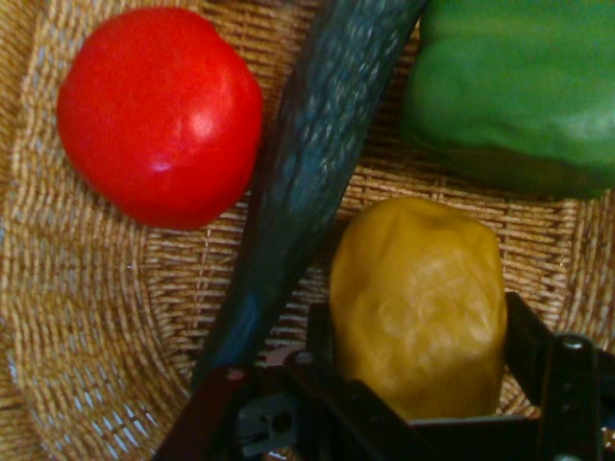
How much distance separates the camera from the spot at pixel (420,301), in centimeters? Leave out the unit. 15.7
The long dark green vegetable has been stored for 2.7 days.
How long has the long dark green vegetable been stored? It has been stored for 2.7 days.
i need the depth for the green pepper at pixel (518,88)
[centimeters] Leave out the unit. 17.1
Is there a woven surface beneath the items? Yes, the items are on a woven surface.
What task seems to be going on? Grasping or placing the yellowish item
Is distance camera to the dark cucumber at pixel (305,174) smaller than 30 cm? Reply YES or NO. YES.
depth from camera for the red tomato at pixel (159,116)
[centimeters] Leave out the unit. 18.7
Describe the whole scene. A woven basket holds a shiny red tomato, a long dark green cucumber, a green pepper and a wrinkled yellowish-brown item that looks like a potato. A black gripper reaches in from the bottom, with its fingers on either side of the yellowish item.
